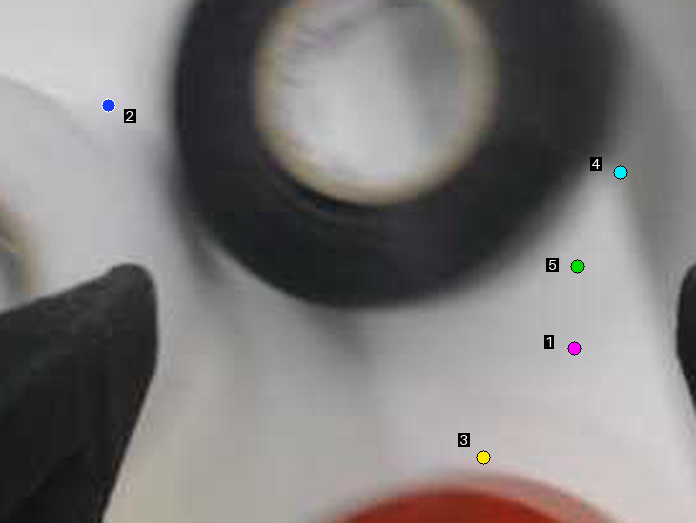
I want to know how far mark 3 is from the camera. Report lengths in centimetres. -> Approximately 26.3 cm.
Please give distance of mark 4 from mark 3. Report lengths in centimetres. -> About 5.1 cm.
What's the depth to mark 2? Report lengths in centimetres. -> 28.8 cm.
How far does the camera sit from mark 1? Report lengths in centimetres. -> Its depth is about 25.8 cm.
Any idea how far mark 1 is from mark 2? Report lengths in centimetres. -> Roughly 9.4 cm in a straight line.
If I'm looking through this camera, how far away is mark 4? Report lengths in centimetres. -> Roughly 25.5 cm from the viewpoint.
